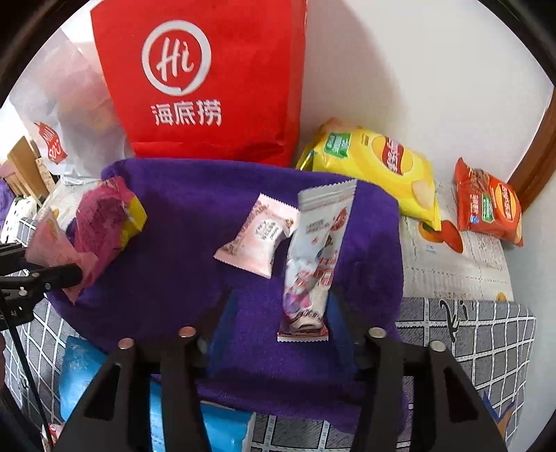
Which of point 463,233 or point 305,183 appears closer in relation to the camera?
point 305,183

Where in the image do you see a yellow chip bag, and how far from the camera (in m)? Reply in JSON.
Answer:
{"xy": [378, 167], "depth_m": 0.217}

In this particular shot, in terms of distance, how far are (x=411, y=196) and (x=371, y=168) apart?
0.058m

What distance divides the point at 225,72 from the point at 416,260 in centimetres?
26.5

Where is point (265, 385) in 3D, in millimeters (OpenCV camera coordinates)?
(-12, 109, 129)

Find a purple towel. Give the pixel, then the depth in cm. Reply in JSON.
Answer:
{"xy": [195, 243], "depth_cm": 19.2}

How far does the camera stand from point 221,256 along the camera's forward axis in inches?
7.14

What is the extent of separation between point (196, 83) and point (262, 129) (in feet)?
0.266

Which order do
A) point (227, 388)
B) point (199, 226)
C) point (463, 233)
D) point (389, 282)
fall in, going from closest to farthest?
point (227, 388) < point (389, 282) < point (199, 226) < point (463, 233)

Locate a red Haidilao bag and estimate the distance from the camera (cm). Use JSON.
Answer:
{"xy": [205, 80], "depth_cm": 14.8}

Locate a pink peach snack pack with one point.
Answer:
(56,250)

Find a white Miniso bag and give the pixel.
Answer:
[59, 129]

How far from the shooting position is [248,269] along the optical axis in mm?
171

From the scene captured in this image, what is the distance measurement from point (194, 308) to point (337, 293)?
4.76 inches

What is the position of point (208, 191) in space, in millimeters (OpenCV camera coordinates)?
(-82, -49, 223)

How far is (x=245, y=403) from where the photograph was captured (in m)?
0.099

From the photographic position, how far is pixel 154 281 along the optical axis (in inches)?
6.66

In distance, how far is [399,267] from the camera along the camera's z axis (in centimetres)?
14.9

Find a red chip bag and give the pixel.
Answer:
(486, 205)

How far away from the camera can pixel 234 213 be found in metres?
0.210

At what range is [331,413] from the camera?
95mm

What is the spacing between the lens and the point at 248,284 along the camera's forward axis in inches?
6.77

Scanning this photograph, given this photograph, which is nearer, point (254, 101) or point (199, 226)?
point (254, 101)
